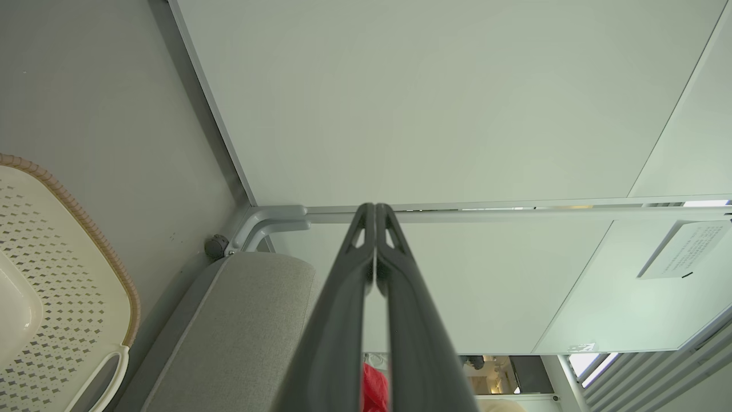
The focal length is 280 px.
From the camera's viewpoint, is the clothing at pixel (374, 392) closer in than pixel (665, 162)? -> Yes
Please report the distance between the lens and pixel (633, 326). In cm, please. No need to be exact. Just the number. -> 122
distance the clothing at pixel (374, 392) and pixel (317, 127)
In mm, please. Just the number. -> 612
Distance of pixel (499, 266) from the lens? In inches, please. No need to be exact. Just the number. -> 40
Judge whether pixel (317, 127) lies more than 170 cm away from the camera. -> No
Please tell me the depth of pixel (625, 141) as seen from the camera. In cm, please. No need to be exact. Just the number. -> 69
